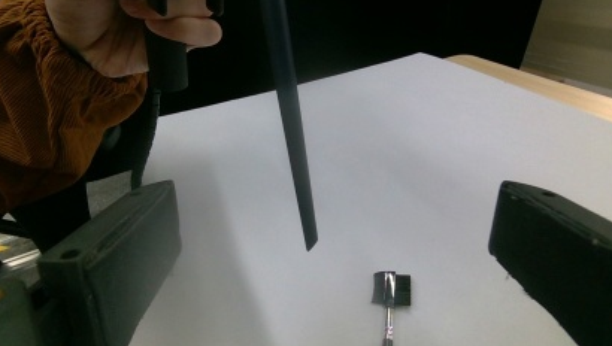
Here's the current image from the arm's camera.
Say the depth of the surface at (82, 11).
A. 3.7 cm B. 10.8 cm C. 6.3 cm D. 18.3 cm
D. 18.3 cm
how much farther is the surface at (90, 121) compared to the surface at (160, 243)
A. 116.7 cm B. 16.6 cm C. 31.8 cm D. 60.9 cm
B. 16.6 cm
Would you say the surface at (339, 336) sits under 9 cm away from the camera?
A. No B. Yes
A. No
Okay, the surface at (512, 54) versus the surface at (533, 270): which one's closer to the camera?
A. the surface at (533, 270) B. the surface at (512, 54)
A. the surface at (533, 270)
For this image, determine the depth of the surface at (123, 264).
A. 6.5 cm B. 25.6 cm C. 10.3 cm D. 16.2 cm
A. 6.5 cm
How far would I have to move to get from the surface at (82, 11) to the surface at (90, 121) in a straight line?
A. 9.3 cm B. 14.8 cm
A. 9.3 cm
